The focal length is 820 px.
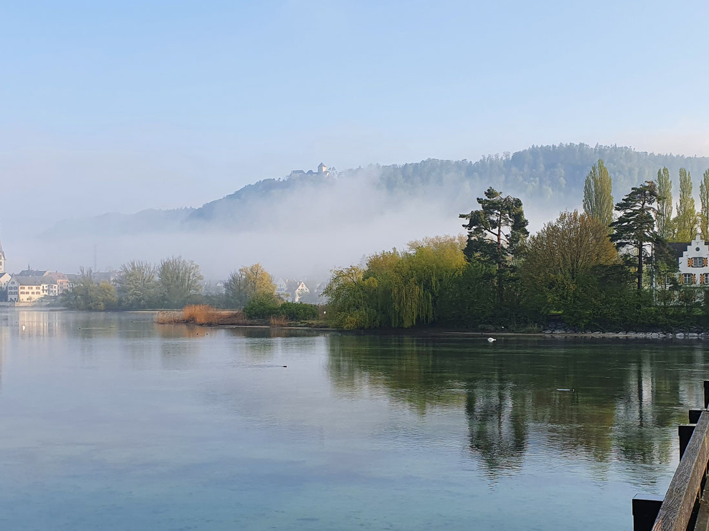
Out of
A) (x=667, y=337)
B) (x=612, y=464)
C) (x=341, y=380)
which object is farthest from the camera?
(x=667, y=337)

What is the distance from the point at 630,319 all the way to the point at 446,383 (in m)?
32.3

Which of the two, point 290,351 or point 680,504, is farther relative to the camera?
point 290,351

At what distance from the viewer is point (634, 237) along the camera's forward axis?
179ft

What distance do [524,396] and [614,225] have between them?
122 ft

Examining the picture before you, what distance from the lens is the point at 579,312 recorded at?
177 ft

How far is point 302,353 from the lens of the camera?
127 feet

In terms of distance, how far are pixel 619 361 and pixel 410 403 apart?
48.5 feet

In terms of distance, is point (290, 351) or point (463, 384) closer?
point (463, 384)

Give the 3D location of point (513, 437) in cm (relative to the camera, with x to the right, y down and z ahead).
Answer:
(292, 317, 1478)

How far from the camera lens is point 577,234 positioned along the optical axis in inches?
2188

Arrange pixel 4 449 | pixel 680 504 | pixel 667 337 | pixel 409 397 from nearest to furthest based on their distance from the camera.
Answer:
pixel 680 504, pixel 4 449, pixel 409 397, pixel 667 337

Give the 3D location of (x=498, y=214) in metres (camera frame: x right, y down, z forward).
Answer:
(10.67, -3.72, 60.27)

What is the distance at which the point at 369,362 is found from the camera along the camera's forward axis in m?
32.8

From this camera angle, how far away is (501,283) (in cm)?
5841

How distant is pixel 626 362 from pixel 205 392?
1658 centimetres

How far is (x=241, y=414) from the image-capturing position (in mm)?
18903

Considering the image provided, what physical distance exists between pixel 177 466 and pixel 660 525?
37.7 feet

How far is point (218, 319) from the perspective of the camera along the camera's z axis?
75832 mm

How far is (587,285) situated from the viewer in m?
54.1

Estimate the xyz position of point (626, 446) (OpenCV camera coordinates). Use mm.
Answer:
(4620, 3087, 13523)

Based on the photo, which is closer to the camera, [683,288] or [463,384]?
[463,384]

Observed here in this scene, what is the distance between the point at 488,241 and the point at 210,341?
2164cm
